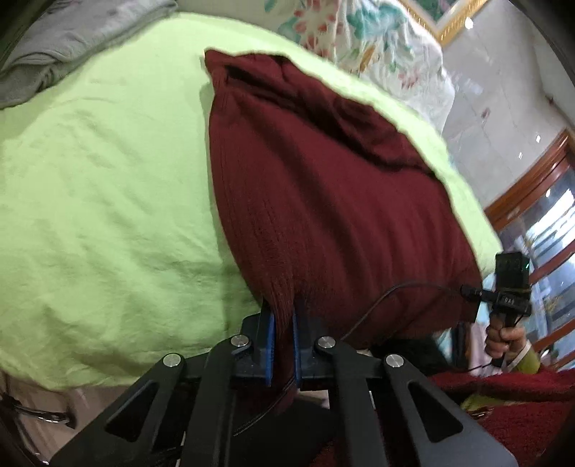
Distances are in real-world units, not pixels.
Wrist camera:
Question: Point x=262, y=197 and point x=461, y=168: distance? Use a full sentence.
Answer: The real-world distance between point x=262, y=197 and point x=461, y=168 is approximately 209.7cm.

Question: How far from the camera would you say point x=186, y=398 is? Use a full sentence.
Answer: Relative to the camera, point x=186, y=398 sits at a depth of 5.7cm.

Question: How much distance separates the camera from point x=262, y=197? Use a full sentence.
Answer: The z-distance from the camera to point x=262, y=197 is 15.3cm.

